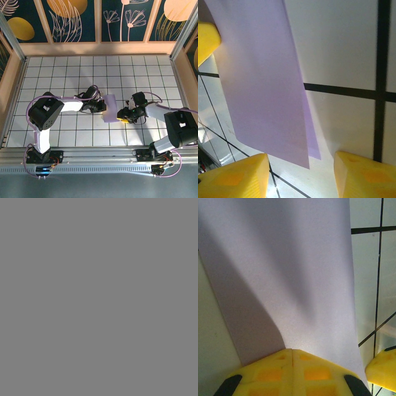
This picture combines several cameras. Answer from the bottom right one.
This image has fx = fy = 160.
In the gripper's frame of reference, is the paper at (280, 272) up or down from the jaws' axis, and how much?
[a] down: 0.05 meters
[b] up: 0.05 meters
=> [b] up: 0.05 meters
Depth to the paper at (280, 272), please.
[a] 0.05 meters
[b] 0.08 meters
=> [b] 0.08 meters
